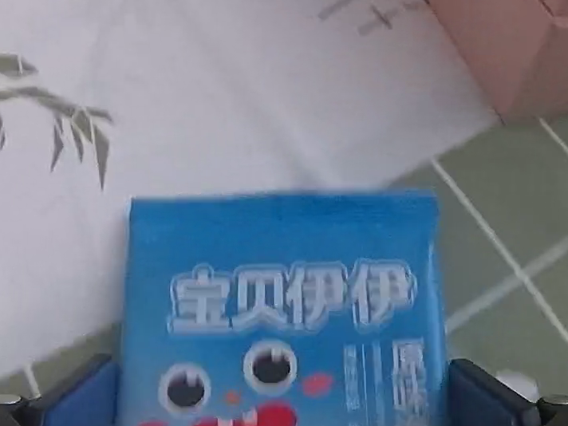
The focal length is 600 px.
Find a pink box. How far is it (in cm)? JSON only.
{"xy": [550, 37], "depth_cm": 15.8}
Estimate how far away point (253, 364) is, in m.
0.138
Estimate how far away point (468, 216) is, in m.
0.182
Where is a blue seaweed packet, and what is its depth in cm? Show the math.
Pixel: (284, 387)
Endpoints: (121, 373), (444, 363)
Size in the image = √((444 − 121)² + (373 − 363)²) = 323 px
Actual size ≈ 7.8 cm
Distance = focal length × actual size ÷ size in the image = 600 × 7.8 ÷ 323 = 14.5 cm
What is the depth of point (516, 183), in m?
0.187
